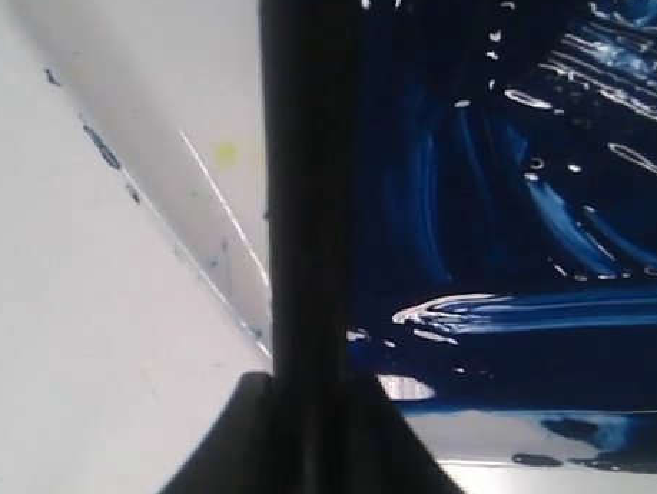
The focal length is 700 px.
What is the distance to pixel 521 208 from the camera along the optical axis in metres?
0.155

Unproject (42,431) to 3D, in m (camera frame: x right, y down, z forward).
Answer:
(-0.136, 0.088, 0.334)

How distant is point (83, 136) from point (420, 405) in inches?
4.96

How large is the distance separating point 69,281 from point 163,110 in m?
0.095

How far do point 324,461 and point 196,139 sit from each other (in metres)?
0.094

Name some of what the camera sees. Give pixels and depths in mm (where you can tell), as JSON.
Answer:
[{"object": "blue-smeared tray", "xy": [136, 118], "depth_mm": 168}, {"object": "brush", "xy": [308, 139]}]

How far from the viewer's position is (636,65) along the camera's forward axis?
126 millimetres

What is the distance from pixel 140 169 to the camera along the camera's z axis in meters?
0.175

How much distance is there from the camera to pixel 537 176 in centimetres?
14.9

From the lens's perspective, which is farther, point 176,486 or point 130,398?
point 130,398

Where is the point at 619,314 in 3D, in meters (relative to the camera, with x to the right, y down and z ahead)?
(0.067, 0.016, 0.168)

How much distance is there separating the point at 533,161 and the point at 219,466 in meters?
0.093

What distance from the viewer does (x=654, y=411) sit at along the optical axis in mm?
187

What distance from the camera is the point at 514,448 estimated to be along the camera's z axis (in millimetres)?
209

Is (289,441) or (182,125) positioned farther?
(182,125)

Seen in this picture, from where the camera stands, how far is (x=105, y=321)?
0.247 m

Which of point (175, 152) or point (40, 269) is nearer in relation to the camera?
point (175, 152)

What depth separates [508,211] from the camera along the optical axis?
15.7cm
